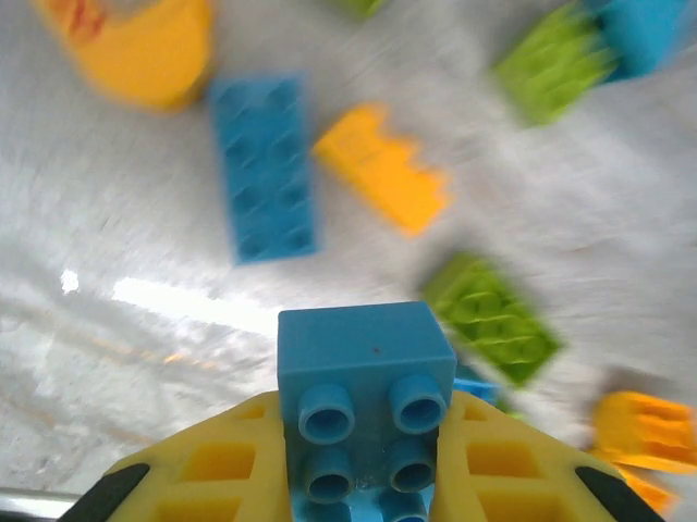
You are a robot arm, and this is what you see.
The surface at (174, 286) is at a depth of 0.17 meters.
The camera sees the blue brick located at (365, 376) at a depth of 0.07 meters.
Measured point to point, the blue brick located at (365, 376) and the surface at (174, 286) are 0.12 meters apart.
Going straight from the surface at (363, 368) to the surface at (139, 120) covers 0.13 meters.
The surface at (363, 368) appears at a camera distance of 0.07 meters.
